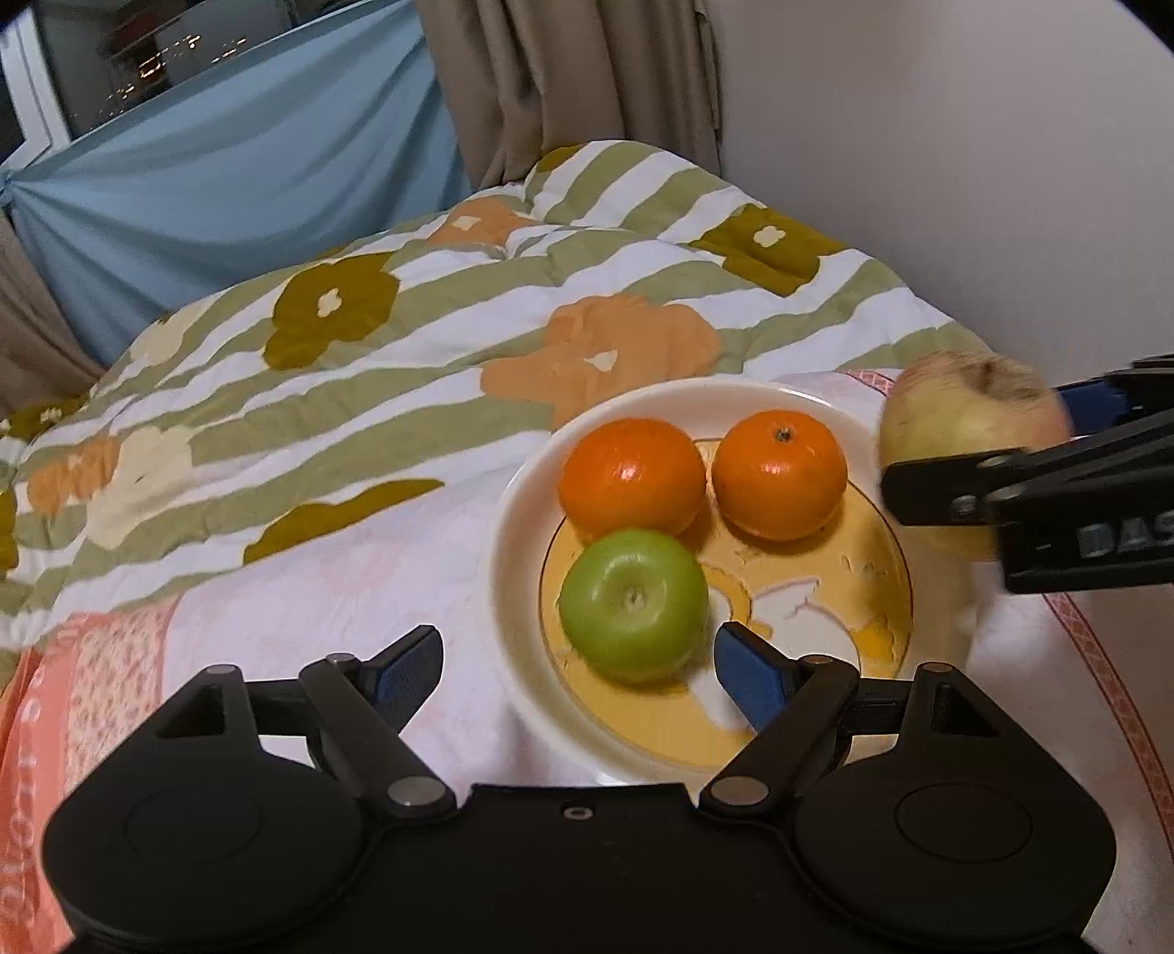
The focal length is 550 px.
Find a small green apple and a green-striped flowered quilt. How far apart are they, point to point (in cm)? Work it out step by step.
Small green apple: at (633, 604), depth ≈ 17.7 cm
Green-striped flowered quilt: at (441, 331), depth ≈ 68.3 cm
Offset across the image ≈ 33.5 cm
Depth offset = 68.3 − 17.7 = 50.6 cm
Straight-line distance = √(offset across the image² + depth offset²) = √(33.5² + 50.6²) = 60.7 cm
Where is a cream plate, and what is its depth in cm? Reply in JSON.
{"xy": [514, 514], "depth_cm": 23.1}
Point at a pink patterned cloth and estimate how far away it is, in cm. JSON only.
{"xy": [309, 588], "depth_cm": 26.1}
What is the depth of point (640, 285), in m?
0.68
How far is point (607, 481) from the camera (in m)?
0.21
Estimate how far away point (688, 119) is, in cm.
106.7
